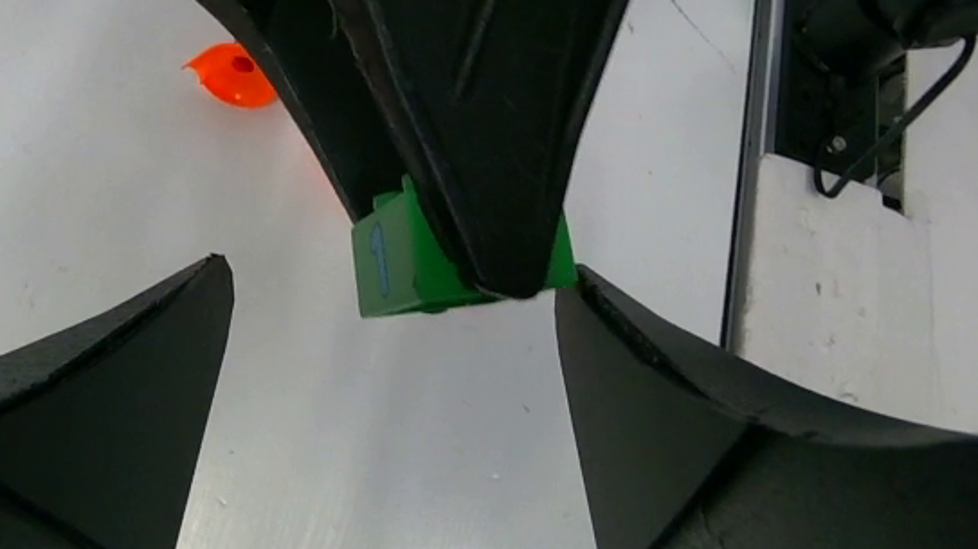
> Determine how far the end effector tips are from the green lego brick. Reply in plain English.
Distance from the fingertips to the green lego brick: 0.026 m.
> is the orange disc on the gripper's right side
Return a boolean.
false
> How deep is the orange disc relative to the fingertips, in the gripper's pointing direction? Reply in plain English.
Ignoring sideways offset, the orange disc is ahead of the fingertips along the approach axis by 0.239 m.
